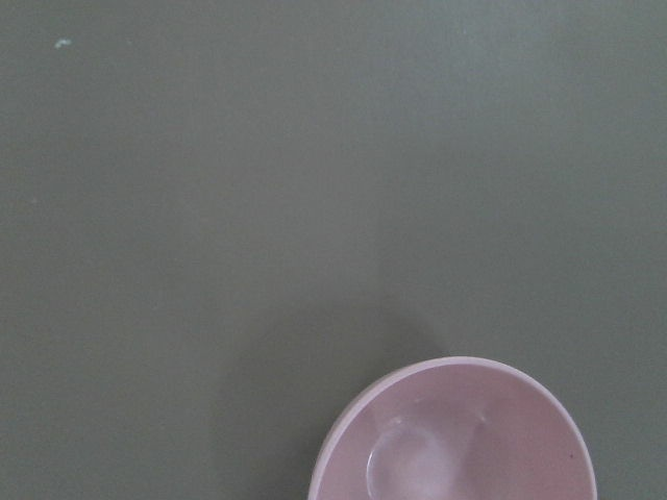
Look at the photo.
**Question:** Distance of pixel [502, 190] from camera < 20cm?
a: Yes b: No
**Answer:** b

**Question:** I'd like to know which is nearer the camera: pixel [415, 355] or pixel [644, 133].
a: pixel [415, 355] b: pixel [644, 133]
**Answer:** a

**Question:** How far are pixel [502, 190] and pixel [38, 163] from each other?
a: 15.0cm b: 25.3cm
**Answer:** b

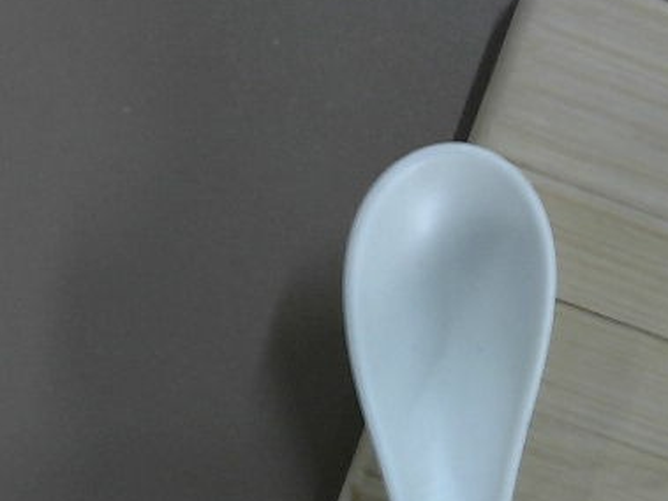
**Question:** Distance of pixel [319, 427] from camera < 10cm?
a: No b: Yes
**Answer:** a

**Question:** How far are pixel [205, 159] and pixel [244, 242] from each other?
**Answer:** 2.0cm

